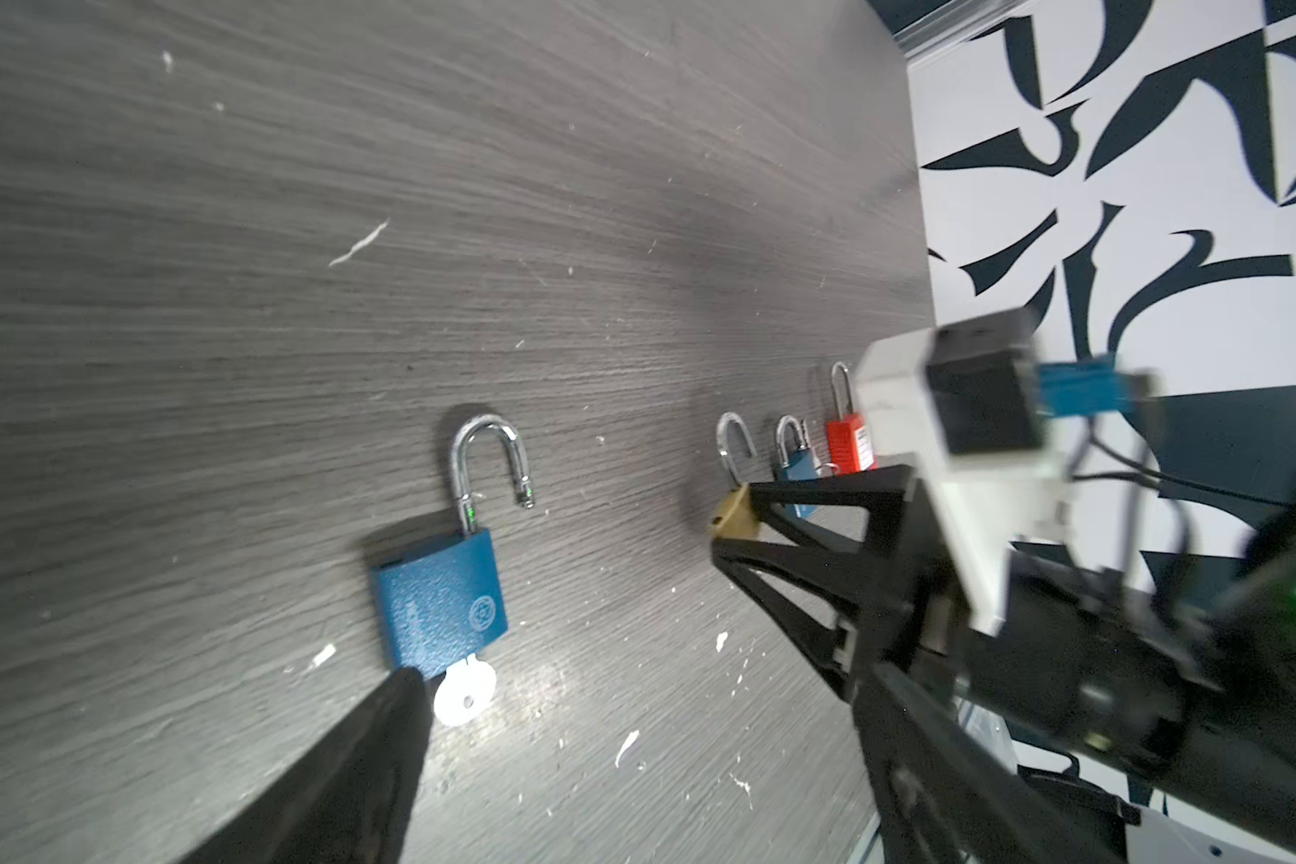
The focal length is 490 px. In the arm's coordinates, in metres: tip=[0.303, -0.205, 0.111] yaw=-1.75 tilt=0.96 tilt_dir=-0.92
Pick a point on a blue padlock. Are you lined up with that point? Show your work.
Blue padlock: pixel (439, 590)
Where the gripper would land if lowered straight down: (447, 631)
Gap right in the picture ≈ -0.003 m
Gap up in the picture ≈ 0.013 m
Picture right, in the arm's axes = (cos(yaw), sin(yaw)) = (cos(-1.75), sin(-1.75)) = (-0.178, -0.984)
Picture up, in the arm's axes = (-sin(yaw), cos(yaw)) = (0.984, -0.178)
Move = gap right × picture right + gap up × picture up = -0.003 × (-0.178, -0.984) + 0.013 × (0.984, -0.178) = (0.013, 0.001) m
New position = tip + move = (0.303, -0.205) + (0.013, 0.001) = (0.316, -0.204) m
Length of the move = √(0.013² + 0.001²) = 0.013 m
Lined up (within 0.02 m)? 0.013 < 0.02, so yes
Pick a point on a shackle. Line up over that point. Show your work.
Shackle: pixel (483, 423)
Where the gripper would land if lowered straight down: (447, 631)
Gap right in the picture ≈ 0.011 m
Gap up in the picture ≈ 0.064 m
Picture right, in the arm's axes = (cos(yaw), sin(yaw)) = (cos(-1.75), sin(-1.75)) = (-0.178, -0.984)
Picture up, in the arm's axes = (-sin(yaw), cos(yaw)) = (0.984, -0.178)
Move = gap right × picture right + gap up × picture up = 0.011 × (-0.178, -0.984) + 0.064 × (0.984, -0.178) = (0.061, -0.022) m
New position = tip + move = (0.303, -0.205) + (0.061, -0.022) = (0.364, -0.227) m
Length of the move = √(0.061² + (-0.022)²) = 0.065 m
Lined up already (within 0.02 m)? 0.065 ≥ 0.02, so no
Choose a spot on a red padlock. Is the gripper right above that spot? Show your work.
Red padlock: pixel (847, 435)
Where the gripper would land if lowered straight down: (447, 631)
Gap right in the picture ≈ 0.297 m
Gap up in the picture ≈ 0.088 m
Picture right, in the arm's axes = (cos(yaw), sin(yaw)) = (cos(-1.75), sin(-1.75)) = (-0.178, -0.984)
Picture up, in the arm's axes = (-sin(yaw), cos(yaw)) = (0.984, -0.178)
Move = gap right × picture right + gap up × picture up = 0.297 × (-0.178, -0.984) + 0.088 × (0.984, -0.178) = (0.034, -0.308) m
New position = tip + move = (0.303, -0.205) + (0.034, -0.308) = (0.337, -0.513) m
Length of the move = √(0.034² + (-0.308)²) = 0.310 m
Lined up (within 0.02 m)? 0.310 ≥ 0.02, so no
